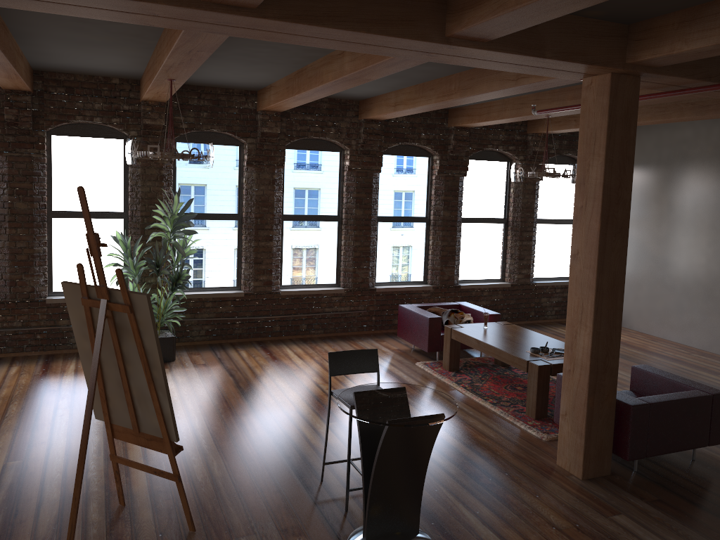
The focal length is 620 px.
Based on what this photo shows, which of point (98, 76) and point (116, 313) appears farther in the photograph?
point (98, 76)

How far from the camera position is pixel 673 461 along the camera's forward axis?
17.1ft

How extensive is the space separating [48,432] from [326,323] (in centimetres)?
433

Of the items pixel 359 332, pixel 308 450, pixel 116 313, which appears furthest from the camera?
pixel 359 332

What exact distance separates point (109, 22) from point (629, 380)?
22.0ft

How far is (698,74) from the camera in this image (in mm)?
4680

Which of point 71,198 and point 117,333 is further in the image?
point 71,198

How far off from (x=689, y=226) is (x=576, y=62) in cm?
615

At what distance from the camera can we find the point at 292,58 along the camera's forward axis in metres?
5.98

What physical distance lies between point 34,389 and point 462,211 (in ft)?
21.1

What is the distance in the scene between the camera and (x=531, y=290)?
1039 cm

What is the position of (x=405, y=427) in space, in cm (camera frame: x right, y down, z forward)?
(25, 105, 349)

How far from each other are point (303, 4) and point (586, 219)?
8.74 feet

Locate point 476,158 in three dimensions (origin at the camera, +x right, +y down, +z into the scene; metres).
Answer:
(1.85, -1.31, 9.91)

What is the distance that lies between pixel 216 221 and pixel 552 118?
5207 mm

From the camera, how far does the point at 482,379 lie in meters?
7.20

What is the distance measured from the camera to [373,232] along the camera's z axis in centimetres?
921

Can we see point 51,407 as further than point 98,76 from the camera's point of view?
No

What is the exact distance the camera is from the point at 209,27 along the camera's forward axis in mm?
3619

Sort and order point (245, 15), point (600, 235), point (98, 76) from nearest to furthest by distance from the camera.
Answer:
point (245, 15)
point (600, 235)
point (98, 76)

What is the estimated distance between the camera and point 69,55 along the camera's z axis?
248 inches

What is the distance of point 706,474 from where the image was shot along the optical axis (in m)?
4.98

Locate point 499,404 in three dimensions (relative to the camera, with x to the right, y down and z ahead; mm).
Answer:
(1426, 1670, 6366)
